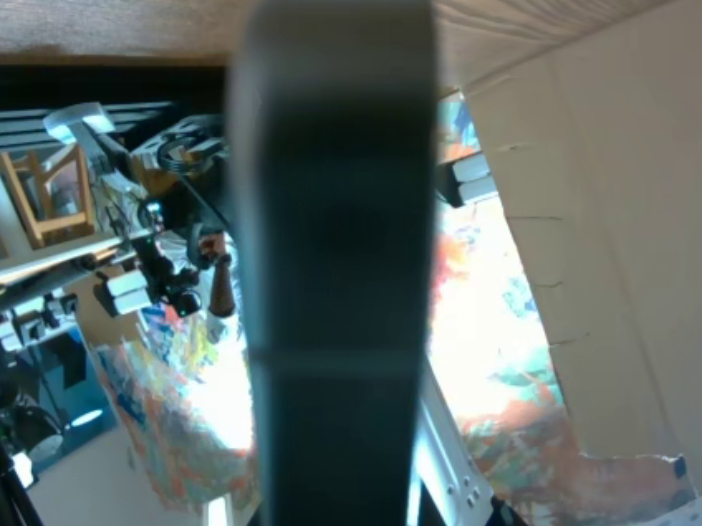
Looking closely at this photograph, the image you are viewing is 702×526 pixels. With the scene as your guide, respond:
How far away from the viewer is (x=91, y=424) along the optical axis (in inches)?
151.56

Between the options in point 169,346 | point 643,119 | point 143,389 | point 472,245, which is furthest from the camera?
point 143,389

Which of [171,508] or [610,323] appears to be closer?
[610,323]

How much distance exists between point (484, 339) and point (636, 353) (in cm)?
178.5

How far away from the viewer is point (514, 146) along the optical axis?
81.2cm

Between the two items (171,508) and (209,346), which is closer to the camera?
(209,346)

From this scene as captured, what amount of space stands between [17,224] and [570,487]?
8.480 ft

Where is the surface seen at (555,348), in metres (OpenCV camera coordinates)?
(0.335, 0.140, 0.876)

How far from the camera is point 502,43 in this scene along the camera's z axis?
55.9cm

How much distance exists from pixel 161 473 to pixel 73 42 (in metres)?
4.307

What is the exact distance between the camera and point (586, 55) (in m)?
0.718

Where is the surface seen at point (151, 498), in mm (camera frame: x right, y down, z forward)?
(-1461, 1729, 3890)

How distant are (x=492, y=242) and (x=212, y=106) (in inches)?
86.79

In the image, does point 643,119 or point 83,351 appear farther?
point 83,351

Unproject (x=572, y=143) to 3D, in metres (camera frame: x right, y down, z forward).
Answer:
(0.315, -0.171, 0.763)

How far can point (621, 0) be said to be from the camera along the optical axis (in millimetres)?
551

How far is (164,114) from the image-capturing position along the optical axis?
0.298 m

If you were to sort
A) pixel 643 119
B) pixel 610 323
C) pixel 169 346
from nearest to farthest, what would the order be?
pixel 643 119, pixel 610 323, pixel 169 346

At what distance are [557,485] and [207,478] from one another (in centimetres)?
227.8

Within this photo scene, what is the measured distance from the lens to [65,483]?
11.623 ft

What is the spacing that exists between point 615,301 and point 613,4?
1.410 feet

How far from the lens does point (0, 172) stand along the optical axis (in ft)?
5.296

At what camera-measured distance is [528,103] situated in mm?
779
